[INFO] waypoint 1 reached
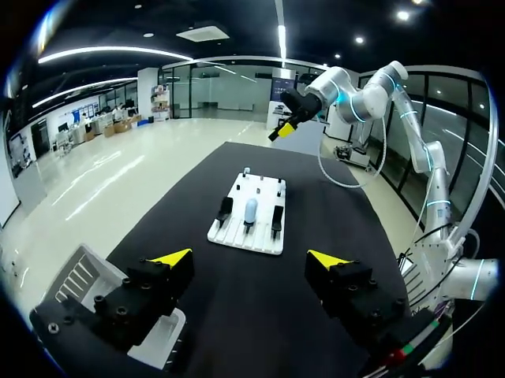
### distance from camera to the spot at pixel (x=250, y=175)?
~57.2 centimeters.

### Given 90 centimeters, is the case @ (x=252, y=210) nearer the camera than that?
Yes.

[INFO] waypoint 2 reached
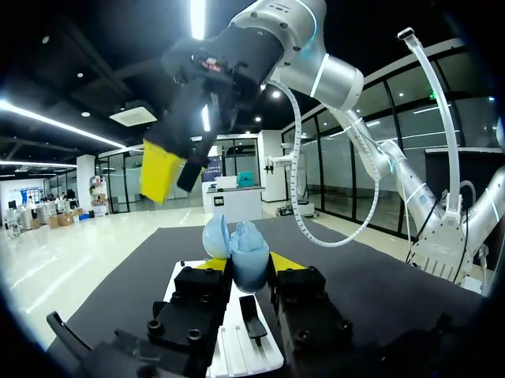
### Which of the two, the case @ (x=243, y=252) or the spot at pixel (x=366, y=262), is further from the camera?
The spot at pixel (x=366, y=262).

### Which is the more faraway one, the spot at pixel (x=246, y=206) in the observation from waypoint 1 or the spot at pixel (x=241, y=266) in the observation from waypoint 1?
The spot at pixel (x=246, y=206) in the observation from waypoint 1.

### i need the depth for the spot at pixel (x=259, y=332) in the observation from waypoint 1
~17.8 centimeters.

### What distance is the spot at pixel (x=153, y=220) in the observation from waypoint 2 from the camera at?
~325.1 centimeters.

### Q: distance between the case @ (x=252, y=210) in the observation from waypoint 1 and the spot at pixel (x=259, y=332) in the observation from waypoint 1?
~24.1 centimeters.

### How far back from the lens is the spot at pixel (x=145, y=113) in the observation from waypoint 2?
~255.7 centimeters.

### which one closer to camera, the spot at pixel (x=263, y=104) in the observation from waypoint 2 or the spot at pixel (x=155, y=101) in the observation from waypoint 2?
The spot at pixel (x=155, y=101) in the observation from waypoint 2.

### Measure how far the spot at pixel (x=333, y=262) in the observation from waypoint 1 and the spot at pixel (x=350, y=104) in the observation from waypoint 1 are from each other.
~50.7 centimeters.

